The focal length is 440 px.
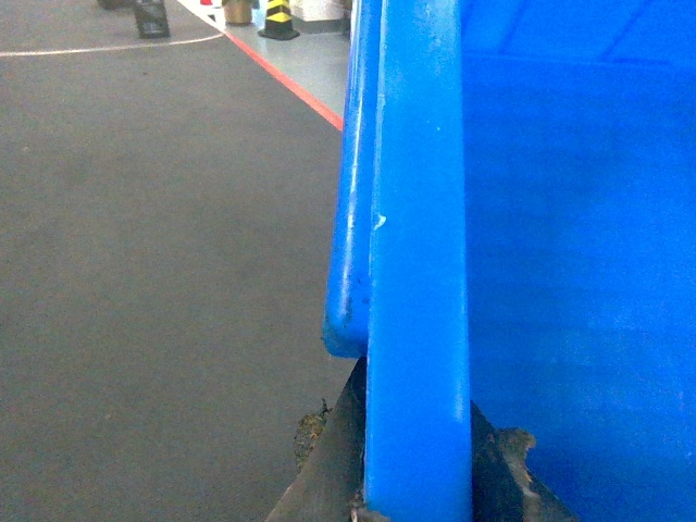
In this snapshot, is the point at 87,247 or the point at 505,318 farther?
the point at 87,247

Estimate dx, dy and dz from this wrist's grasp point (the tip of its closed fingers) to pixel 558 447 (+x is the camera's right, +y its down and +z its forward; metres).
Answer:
(0.086, 0.061, 0.108)

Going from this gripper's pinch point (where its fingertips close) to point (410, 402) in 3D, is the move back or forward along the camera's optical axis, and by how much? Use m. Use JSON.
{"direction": "back", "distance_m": 0.034}

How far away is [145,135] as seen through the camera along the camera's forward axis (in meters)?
0.802

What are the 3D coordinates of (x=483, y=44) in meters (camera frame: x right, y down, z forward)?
(0.077, -0.139, 0.269)

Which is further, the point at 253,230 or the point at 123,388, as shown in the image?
the point at 253,230

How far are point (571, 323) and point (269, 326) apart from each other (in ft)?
0.962

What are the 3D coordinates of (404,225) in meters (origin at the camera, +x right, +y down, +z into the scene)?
(0.007, -0.007, 0.071)

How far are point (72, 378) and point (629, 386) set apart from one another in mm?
413

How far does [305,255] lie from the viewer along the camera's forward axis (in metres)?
0.551

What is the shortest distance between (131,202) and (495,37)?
1.808 ft

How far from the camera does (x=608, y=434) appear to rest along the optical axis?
0.213 meters

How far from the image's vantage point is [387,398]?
0.219 feet

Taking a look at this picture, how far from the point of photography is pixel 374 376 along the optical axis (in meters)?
0.068

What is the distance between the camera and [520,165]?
250mm

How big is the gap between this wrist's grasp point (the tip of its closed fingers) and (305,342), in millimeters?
339

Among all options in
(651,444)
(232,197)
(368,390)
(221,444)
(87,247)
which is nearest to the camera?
(368,390)

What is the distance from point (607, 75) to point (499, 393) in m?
0.215

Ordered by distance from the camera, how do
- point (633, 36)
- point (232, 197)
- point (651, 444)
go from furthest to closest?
point (232, 197), point (633, 36), point (651, 444)

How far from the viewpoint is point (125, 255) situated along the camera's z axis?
20.73 inches

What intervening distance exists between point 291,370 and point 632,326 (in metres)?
0.273

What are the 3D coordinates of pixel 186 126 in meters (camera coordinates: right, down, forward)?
(-0.330, -0.278, 0.844)

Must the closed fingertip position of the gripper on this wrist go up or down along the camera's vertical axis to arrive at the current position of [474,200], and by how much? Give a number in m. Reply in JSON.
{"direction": "up", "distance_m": 0.061}

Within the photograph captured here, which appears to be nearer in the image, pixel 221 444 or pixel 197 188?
pixel 221 444

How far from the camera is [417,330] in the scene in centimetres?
6.7

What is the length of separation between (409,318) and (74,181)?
30.06 inches

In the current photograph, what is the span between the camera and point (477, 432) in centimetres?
7.3
